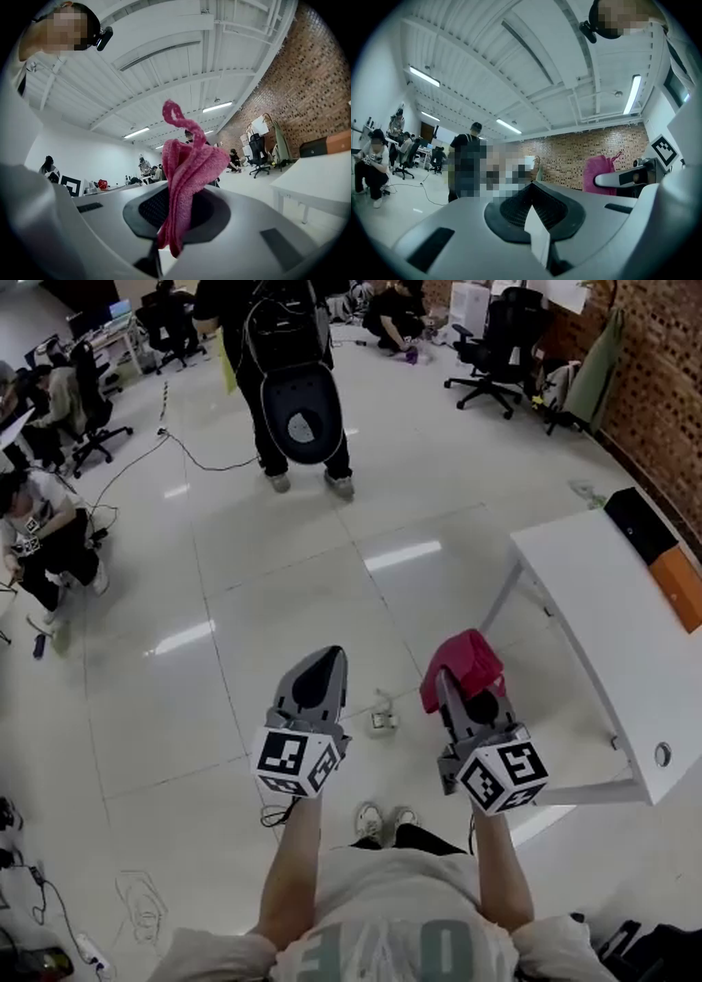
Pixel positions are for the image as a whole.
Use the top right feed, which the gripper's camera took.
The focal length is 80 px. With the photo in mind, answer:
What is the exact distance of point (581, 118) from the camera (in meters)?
2.25

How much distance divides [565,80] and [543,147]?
2.51 meters

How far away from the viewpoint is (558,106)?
2380 mm

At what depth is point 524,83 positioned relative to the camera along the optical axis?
5.841 ft

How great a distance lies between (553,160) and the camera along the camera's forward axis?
113.16 inches

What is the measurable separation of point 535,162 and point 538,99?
6.766 ft

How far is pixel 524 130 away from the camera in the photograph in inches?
161.65

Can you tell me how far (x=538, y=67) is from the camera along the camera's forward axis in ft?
4.48

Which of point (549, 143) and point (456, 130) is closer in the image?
point (549, 143)

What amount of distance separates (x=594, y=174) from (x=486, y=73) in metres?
2.46

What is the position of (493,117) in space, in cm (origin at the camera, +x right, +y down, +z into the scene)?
(-148.0, -92.0, 318.2)

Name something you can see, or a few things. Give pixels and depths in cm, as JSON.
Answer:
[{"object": "pink cloth", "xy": [593, 166], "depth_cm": 15.7}]

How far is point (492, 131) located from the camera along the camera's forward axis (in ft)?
15.78

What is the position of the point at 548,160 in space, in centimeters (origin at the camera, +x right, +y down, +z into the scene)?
(71.3, 77.6, 296.2)

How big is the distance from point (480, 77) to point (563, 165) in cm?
354.0

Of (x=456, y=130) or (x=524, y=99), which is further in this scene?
(x=456, y=130)

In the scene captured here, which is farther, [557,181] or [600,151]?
[557,181]

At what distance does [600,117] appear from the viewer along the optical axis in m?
2.01
